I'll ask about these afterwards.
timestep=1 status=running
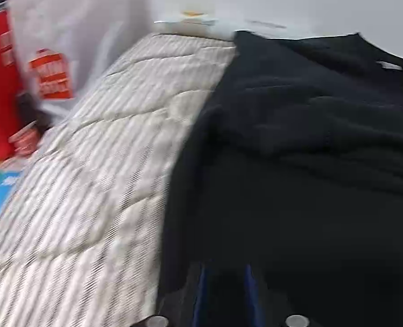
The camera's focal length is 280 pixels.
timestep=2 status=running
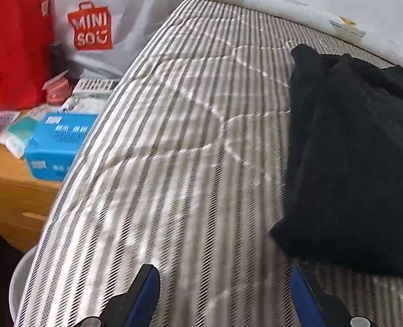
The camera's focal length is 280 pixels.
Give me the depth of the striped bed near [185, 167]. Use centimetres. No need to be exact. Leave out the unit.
19
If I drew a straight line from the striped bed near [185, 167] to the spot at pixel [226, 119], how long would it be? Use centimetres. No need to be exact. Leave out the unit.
6
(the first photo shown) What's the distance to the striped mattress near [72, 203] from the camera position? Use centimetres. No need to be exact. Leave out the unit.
18
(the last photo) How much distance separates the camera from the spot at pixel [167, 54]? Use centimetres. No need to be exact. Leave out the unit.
29
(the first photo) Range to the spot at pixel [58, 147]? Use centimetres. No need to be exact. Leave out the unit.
23
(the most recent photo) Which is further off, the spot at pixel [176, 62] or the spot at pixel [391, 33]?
spot at pixel [391, 33]
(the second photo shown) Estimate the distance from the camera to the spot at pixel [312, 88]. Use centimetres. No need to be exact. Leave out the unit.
25
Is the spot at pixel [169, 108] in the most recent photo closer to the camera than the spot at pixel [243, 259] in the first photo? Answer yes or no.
No.
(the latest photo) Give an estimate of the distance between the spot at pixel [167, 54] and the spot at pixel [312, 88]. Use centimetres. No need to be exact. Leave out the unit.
16
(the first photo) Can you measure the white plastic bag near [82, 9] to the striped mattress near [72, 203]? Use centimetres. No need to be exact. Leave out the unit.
35
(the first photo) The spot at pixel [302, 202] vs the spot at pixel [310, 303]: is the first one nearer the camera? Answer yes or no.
No.
